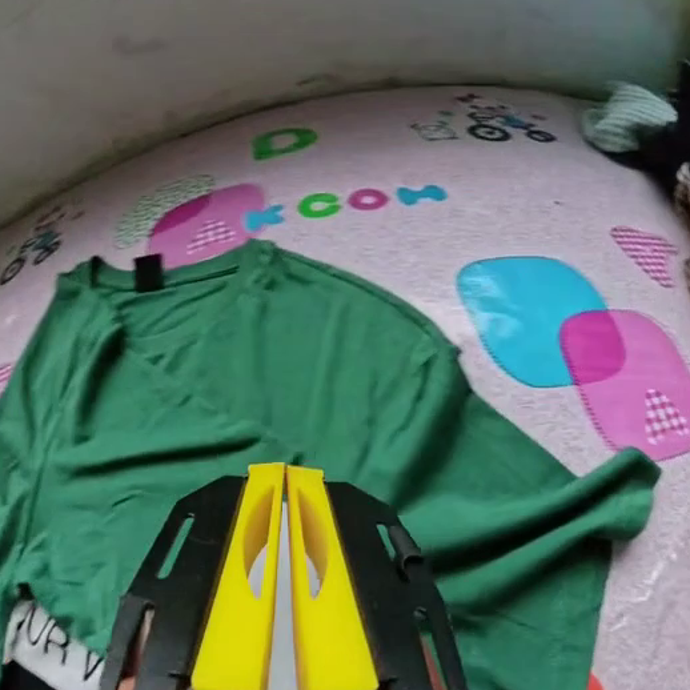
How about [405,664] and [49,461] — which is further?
[49,461]

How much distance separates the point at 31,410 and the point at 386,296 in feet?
0.999

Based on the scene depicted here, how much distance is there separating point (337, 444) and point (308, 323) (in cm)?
9.4

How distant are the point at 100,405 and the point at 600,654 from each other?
379mm

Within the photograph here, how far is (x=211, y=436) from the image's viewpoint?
0.220 metres

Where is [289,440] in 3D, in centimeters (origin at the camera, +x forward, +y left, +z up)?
(22.0, 3.3, -5.7)

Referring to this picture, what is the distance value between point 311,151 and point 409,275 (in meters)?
0.241

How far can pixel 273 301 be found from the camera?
28.4 centimetres

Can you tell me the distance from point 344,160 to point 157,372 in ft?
1.009

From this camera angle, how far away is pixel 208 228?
35.8 cm

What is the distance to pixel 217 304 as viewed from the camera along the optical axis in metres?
0.290

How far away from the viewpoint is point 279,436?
0.726 ft

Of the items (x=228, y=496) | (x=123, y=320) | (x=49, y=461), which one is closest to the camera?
(x=228, y=496)

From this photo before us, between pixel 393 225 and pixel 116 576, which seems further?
pixel 393 225

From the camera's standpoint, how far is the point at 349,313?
0.889 ft

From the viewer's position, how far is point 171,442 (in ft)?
0.716

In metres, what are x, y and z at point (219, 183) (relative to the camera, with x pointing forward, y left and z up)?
(0.416, 0.136, 0.196)

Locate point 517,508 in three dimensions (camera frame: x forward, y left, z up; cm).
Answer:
(17.6, -9.5, -7.9)

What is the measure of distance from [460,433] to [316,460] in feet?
0.284

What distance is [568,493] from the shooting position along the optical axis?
0.570 ft

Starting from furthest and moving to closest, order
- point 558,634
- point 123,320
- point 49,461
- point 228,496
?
point 123,320 > point 49,461 > point 558,634 > point 228,496

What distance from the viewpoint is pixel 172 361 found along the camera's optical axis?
0.262m

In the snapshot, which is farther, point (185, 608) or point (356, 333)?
point (356, 333)
